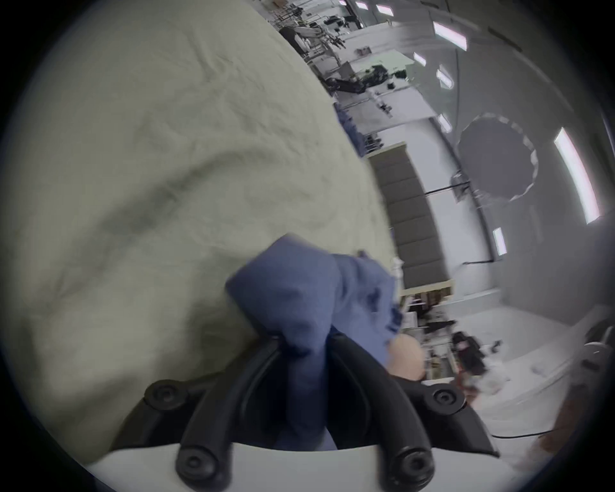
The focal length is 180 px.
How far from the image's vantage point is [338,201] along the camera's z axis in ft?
1.022

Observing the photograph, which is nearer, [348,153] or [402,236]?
[348,153]

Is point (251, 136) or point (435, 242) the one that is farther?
point (435, 242)

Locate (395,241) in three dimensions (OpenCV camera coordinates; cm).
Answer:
(63.2, -3.6, 121.8)

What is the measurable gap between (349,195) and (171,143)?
366mm

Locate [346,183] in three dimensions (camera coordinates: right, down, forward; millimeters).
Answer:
(89, -147, 397)

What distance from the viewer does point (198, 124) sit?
9.2 cm

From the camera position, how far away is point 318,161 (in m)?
0.275

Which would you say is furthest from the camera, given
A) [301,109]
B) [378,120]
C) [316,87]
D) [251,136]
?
[378,120]

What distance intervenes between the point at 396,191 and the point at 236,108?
1372 mm

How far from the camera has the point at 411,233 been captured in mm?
1157

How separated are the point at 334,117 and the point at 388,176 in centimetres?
86.4

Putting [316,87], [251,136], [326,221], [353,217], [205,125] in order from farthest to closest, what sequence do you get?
[316,87] > [353,217] > [326,221] > [251,136] > [205,125]

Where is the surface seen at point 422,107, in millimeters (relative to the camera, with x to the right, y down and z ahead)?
(1942, -2350, 2048)

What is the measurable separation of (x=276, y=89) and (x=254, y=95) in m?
0.091

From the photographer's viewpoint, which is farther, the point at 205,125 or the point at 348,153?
the point at 348,153

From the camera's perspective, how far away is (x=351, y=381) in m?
0.061

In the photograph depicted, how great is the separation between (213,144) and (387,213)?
4.434 feet

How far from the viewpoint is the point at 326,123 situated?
1.384ft

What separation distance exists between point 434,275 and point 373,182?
0.744 meters

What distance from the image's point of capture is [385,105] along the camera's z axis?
202.9cm

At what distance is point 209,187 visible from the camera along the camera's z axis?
0.094 m

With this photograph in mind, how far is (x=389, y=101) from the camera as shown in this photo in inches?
95.18
